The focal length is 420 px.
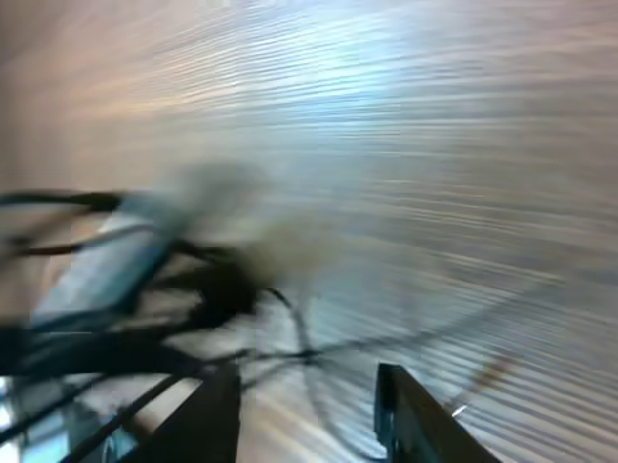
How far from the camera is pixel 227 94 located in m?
0.302

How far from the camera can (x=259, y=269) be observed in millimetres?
305

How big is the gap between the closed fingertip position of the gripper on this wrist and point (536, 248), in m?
0.131

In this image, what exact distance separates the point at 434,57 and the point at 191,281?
243 mm

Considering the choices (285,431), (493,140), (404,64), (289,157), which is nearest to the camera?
(493,140)

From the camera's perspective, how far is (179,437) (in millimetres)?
61

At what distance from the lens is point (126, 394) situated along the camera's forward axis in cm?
51.3

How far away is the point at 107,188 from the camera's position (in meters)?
0.460

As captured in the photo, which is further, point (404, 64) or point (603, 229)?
point (404, 64)

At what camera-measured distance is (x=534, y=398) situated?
0.187m

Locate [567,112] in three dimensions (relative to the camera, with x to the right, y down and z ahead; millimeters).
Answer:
(103, -47, 163)

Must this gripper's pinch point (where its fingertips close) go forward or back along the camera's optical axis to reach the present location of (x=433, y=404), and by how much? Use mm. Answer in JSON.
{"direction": "back", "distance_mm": 22}

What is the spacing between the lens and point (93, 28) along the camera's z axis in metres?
0.431

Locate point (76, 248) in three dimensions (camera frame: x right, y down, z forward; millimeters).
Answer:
(-308, 23, 555)

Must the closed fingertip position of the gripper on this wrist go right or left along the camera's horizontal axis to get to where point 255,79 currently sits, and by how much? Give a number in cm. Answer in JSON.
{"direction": "left", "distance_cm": 3.7}

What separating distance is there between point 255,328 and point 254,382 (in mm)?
47

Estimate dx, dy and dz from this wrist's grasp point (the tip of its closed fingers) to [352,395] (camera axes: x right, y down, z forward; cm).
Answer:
(2.6, 6.9, 16.7)

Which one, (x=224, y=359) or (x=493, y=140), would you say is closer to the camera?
(x=493, y=140)

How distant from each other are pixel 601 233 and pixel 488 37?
9.4 cm

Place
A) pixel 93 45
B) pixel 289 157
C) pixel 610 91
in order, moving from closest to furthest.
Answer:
pixel 610 91, pixel 289 157, pixel 93 45

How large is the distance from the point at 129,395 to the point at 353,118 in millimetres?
452

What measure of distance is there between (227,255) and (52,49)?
397 millimetres

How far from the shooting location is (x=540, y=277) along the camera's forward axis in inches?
7.03

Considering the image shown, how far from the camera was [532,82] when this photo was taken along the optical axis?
0.557 feet

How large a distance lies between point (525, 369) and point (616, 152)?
101 millimetres

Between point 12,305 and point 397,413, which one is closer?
point 397,413

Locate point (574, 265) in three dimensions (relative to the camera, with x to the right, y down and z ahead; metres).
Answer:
(0.109, 0.014, 0.169)
